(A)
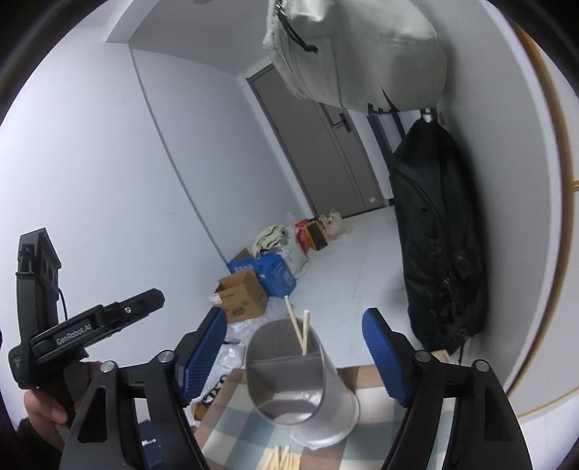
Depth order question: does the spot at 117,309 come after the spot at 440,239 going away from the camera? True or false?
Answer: False.
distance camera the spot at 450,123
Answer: Approximately 24.2 centimeters.
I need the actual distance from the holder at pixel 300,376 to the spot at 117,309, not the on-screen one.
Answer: Approximately 21.2 centimeters.
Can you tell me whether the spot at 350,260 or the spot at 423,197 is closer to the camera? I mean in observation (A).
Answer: The spot at 423,197.
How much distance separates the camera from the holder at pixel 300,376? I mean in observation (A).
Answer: Approximately 24.1 centimeters.
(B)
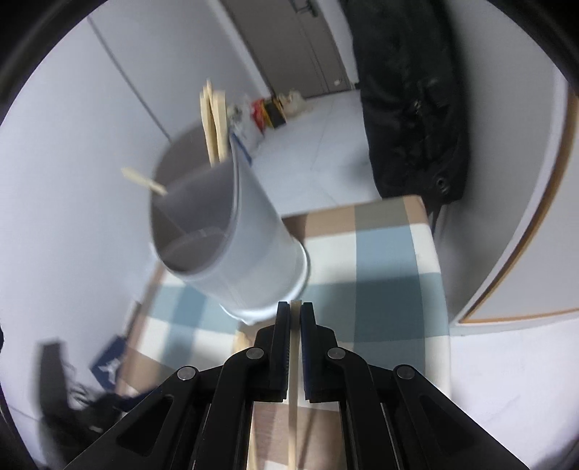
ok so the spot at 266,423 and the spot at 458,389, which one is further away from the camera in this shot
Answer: The spot at 458,389.
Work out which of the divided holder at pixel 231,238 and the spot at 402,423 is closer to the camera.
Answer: The spot at 402,423.
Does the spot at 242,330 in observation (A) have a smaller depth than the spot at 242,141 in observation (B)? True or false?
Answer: True.
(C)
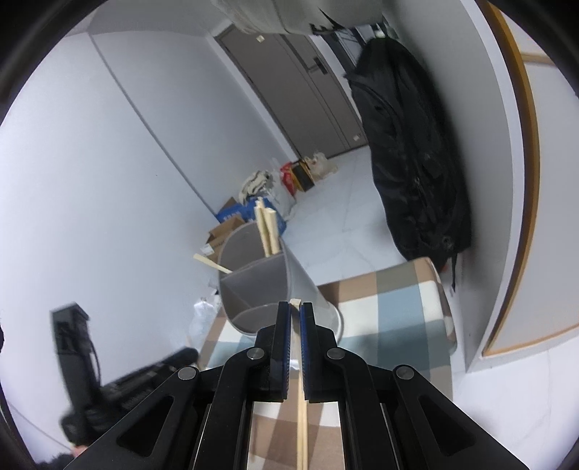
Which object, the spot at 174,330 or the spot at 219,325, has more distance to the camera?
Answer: The spot at 174,330.
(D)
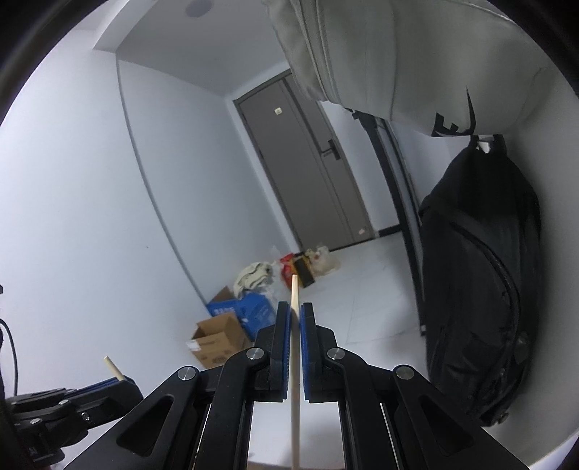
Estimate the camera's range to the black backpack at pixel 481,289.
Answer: Approximately 15.5 centimeters.
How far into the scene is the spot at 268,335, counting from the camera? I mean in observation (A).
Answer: Approximately 27.2 centimeters.
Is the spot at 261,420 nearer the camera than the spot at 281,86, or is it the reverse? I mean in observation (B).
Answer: The spot at 261,420.
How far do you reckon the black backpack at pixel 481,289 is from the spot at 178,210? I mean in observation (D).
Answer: Approximately 139.4 centimeters.
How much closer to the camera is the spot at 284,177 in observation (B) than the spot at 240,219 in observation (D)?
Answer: 63.1 centimeters.
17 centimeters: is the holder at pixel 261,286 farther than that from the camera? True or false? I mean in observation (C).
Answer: True.
